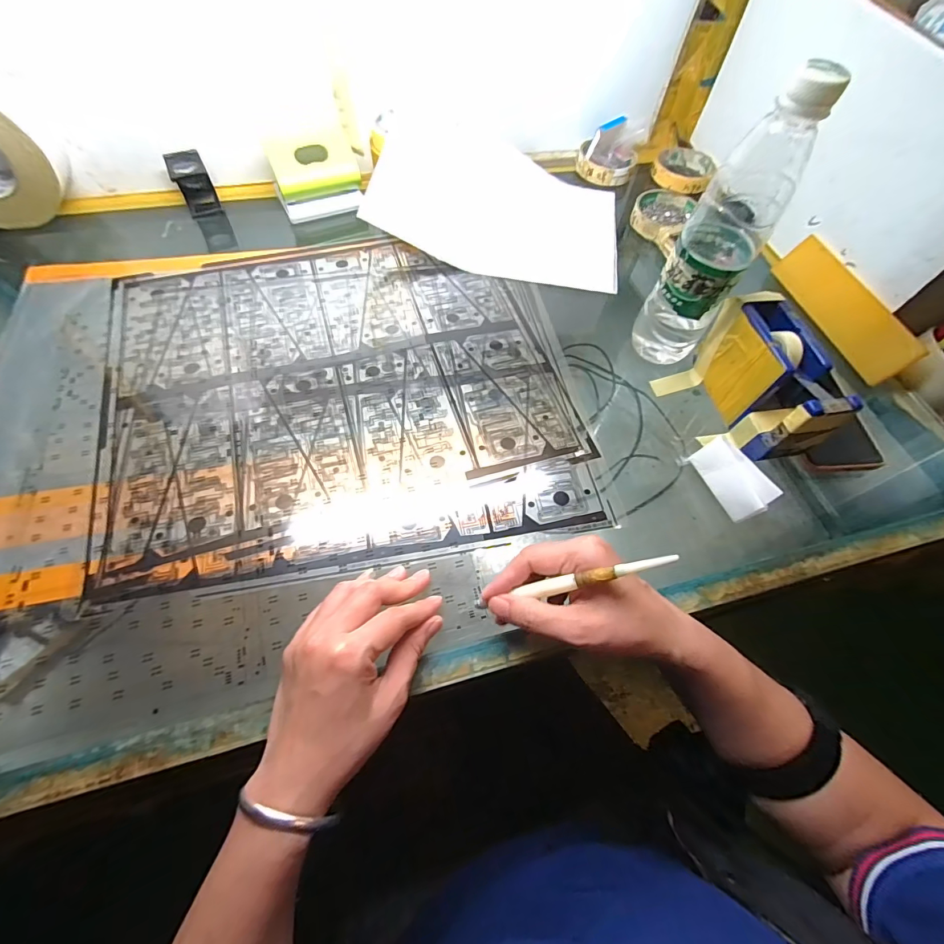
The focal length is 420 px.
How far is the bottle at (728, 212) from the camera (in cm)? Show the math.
Opposite edges: (825, 59), (649, 362)
Actual span across the view ≈ 29.3 cm
Span in pixels = √((825 − 649)² + (362 − 59)²) = 350 px
Depth = focal length × actual span / span in pixels = 420 × 29.3 / 350 = 35.2 cm
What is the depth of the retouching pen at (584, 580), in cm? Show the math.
Opposite edges: (511, 594), (680, 558)
Actual span across the view ≈ 11.1 cm
Span in pixels = √((680 − 511)² + (594 − 558)²) = 173 px
Depth = focal length × actual span / span in pixels = 420 × 11.1 / 173 = 26.9 cm
